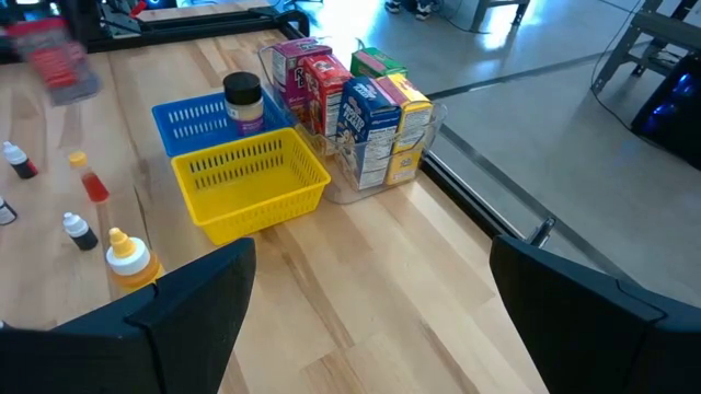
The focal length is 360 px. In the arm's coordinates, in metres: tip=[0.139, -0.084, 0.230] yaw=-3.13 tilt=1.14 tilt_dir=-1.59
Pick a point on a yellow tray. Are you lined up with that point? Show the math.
Yellow tray: at (254, 180)
Spot straight below the gripper: below the image
Error right in the image ≈ -0.120 m
Error up in the image ≈ 0.281 m
Image right, in the arm's axes = (cos(yaw), sin(yaw)) = (cos(-3.13), sin(-3.13)) = (-1.000, -0.012)
Image up, in the arm's axes = (-sin(yaw), cos(yaw)) = (0.012, -1.000)
Move = error right × image right + error up × image up = -0.120 × (-1.000, -0.012) + 0.281 × (0.012, -1.000) = (0.123, -0.280) m
Target = tip + move = (0.139, -0.084) + (0.123, -0.280) = (0.262, -0.364) m
Length of the move = √(0.123² + (-0.280)²) = 0.306 m
Lined up (within 0.02 m)? 0.306 ≥ 0.02, so no
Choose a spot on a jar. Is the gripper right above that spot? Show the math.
Jar: at (242, 82)
Spot straight below the gripper: below the image
Error right in the image ≈ -0.129 m
Error up in the image ≈ 0.332 m
Image right, in the arm's axes = (cos(yaw), sin(yaw)) = (cos(-3.13), sin(-3.13)) = (-1.000, -0.012)
Image up, in the arm's axes = (-sin(yaw), cos(yaw)) = (0.012, -1.000)
Move = error right × image right + error up × image up = -0.129 × (-1.000, -0.012) + 0.332 × (0.012, -1.000) = (0.133, -0.330) m
Target = tip + move = (0.139, -0.084) + (0.133, -0.330) = (0.272, -0.414) m
Length of the move = √(0.133² + (-0.330)²) = 0.356 m
Lined up (within 0.02 m)? 0.356 ≥ 0.02, so no
